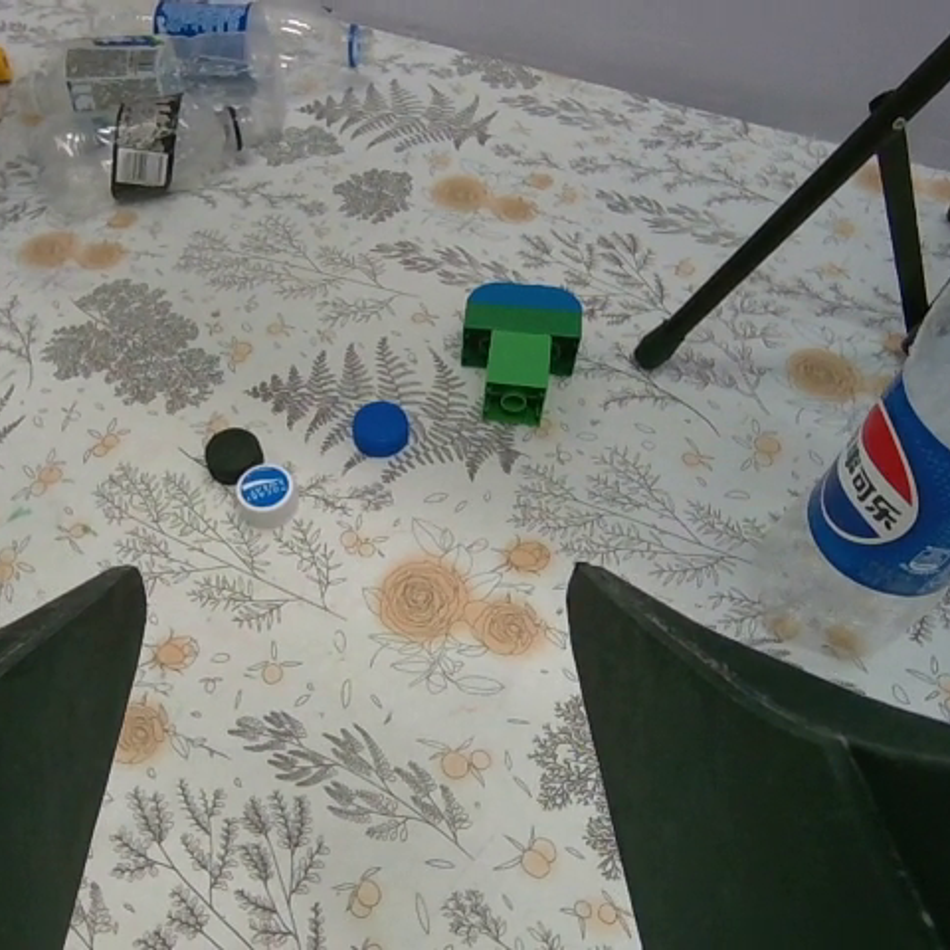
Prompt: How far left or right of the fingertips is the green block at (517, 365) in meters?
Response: 0.081 metres right

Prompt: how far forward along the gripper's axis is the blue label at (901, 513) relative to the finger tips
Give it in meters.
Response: Approximately 0.078 metres

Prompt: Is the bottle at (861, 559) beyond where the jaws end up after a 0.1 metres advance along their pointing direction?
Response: No

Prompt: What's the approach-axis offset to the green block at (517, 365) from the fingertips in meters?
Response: Approximately 0.227 metres

